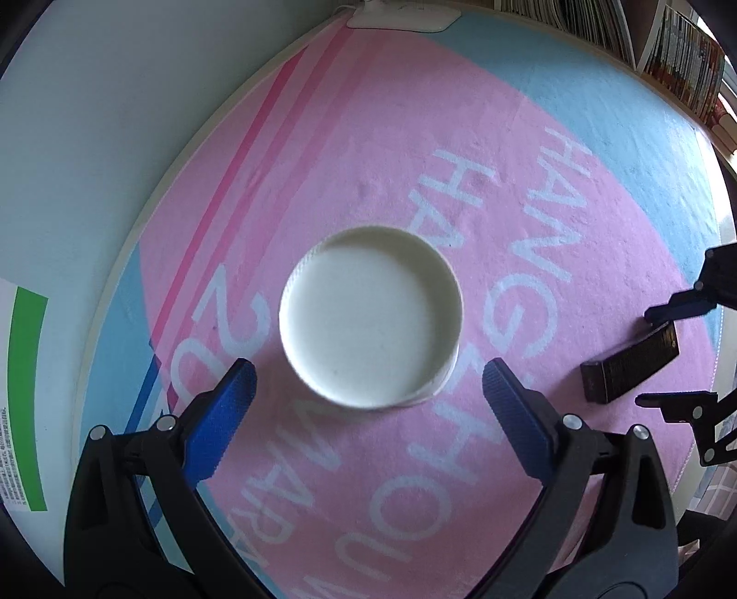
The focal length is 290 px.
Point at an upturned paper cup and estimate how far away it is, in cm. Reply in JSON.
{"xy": [371, 316], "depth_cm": 7.7}
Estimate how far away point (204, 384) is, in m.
0.17
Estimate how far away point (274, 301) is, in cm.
17.8
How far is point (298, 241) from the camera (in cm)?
18.6
